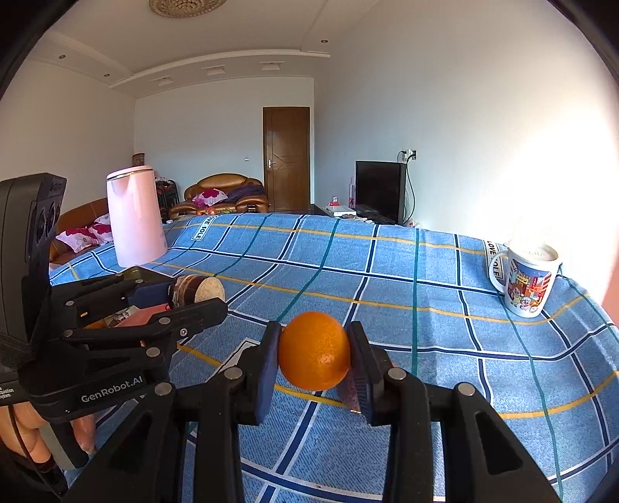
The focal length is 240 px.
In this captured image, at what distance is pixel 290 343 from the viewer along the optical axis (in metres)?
0.104

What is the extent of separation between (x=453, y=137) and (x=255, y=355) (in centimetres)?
151.4

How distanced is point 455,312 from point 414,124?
1645 mm

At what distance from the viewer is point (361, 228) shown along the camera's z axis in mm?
431

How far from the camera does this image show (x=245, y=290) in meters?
0.333

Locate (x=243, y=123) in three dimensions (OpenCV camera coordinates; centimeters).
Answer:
(-124.4, -257.4, 359.5)

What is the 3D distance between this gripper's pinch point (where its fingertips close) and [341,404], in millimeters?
86

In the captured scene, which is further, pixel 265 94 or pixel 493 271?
pixel 265 94

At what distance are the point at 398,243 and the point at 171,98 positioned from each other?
4.865m

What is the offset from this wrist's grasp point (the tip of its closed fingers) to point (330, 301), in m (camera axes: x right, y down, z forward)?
(0.022, 0.009, 0.181)

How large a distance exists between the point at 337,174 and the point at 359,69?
1.498 metres

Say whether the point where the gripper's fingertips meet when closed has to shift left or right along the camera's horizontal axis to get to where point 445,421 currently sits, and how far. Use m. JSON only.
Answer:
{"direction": "right", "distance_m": 0.045}

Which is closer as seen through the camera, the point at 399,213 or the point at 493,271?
the point at 493,271

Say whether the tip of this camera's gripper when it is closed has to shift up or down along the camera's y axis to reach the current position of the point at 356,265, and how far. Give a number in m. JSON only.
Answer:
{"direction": "up", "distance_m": 0.039}

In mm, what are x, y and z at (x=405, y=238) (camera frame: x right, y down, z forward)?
(165, -50, 399)

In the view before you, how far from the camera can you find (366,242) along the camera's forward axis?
0.413 metres

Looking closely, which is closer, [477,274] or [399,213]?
[477,274]

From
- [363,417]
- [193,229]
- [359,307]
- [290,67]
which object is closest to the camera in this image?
[363,417]

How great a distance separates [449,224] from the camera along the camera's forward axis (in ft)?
4.156

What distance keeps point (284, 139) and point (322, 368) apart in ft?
15.006

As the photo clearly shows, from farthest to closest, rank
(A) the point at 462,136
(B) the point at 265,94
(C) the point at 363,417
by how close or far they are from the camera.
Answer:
(B) the point at 265,94 > (A) the point at 462,136 > (C) the point at 363,417

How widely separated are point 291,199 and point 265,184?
57.4 cm

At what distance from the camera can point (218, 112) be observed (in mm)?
3381

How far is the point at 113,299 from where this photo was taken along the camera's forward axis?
0.407ft

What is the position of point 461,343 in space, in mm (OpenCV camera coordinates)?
(165, 85, 215)

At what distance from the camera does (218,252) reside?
46.0 centimetres

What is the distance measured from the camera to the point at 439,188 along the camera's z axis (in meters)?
1.297
